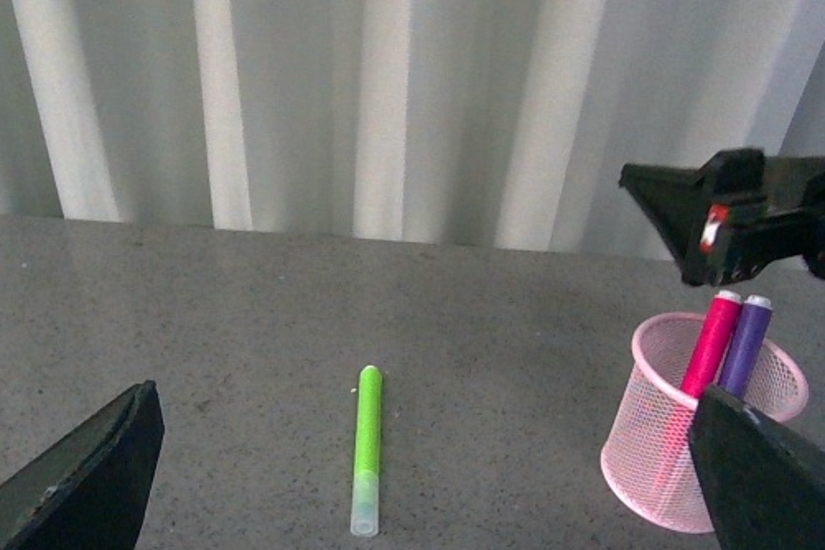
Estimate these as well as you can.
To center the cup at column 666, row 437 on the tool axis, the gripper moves 16 cm to the right and 19 cm down.
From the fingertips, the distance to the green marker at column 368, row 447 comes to 33 cm.
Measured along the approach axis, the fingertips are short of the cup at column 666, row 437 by 19 cm.
